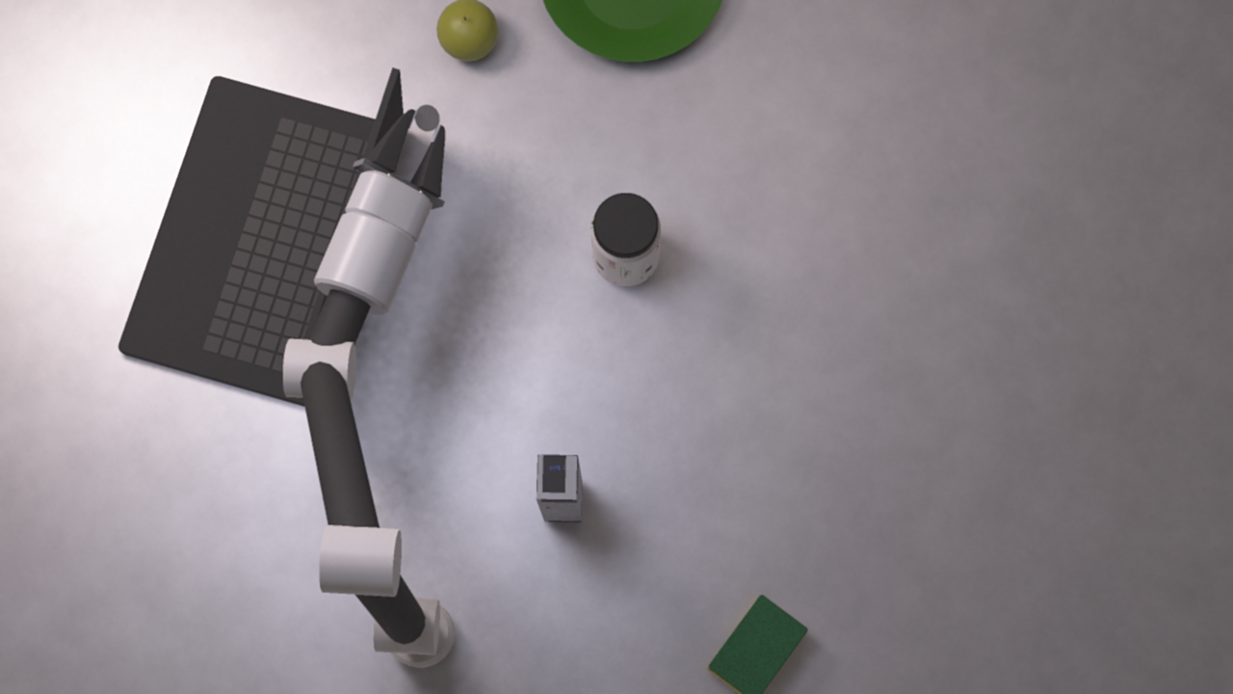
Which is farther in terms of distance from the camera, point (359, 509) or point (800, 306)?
point (800, 306)

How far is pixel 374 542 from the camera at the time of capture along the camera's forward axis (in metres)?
1.499

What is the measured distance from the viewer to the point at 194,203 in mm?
2057

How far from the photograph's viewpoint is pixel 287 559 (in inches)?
78.44

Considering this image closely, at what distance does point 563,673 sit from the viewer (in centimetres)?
196.7

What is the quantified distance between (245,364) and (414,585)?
11.45 inches

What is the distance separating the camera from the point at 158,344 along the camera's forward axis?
2.027m

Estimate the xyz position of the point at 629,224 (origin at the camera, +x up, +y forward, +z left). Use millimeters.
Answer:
(122, 1931, -13)

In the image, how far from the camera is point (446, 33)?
2051mm

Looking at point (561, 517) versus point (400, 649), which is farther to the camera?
point (561, 517)

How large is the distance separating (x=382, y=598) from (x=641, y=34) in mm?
780

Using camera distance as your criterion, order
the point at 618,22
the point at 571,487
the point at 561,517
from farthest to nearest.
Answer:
the point at 618,22
the point at 561,517
the point at 571,487

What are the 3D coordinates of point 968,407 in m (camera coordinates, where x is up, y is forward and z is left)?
(-0.063, 2.020, -0.366)

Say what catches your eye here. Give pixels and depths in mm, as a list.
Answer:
- laptop (249, 232): 2050 mm
- sponge (757, 648): 1934 mm

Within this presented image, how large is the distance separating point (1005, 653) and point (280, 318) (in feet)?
2.695

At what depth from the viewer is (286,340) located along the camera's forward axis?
202.6cm

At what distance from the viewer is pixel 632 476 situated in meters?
2.008

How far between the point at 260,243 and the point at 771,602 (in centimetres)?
65.2
